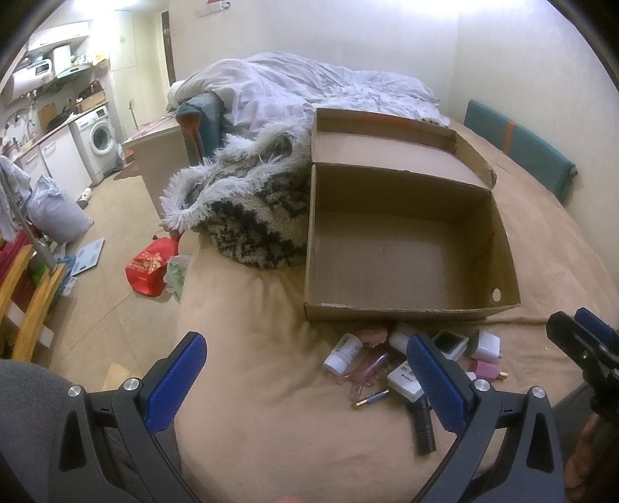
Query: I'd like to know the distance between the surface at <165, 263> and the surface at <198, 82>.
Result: approx 70.1 centimetres
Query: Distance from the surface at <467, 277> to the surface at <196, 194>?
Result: Looks like 49.5 centimetres.
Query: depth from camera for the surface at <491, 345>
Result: 24.2 centimetres.
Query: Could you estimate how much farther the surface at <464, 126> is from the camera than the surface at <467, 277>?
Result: The gap is 81.4 centimetres.
